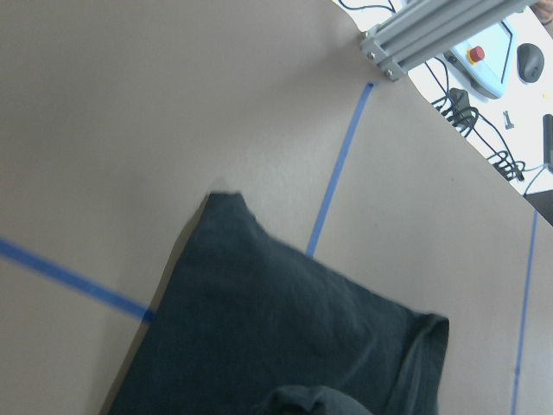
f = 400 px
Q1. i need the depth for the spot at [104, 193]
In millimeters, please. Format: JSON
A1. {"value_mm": 308}

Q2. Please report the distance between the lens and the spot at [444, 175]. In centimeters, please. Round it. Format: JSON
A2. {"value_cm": 55}

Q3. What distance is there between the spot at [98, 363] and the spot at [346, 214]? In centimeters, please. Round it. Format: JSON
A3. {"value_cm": 27}

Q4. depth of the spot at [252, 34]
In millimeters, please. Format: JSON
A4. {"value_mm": 412}

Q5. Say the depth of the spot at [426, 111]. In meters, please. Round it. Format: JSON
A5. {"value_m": 0.55}

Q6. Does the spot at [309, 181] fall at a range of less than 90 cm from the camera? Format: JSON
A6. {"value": true}

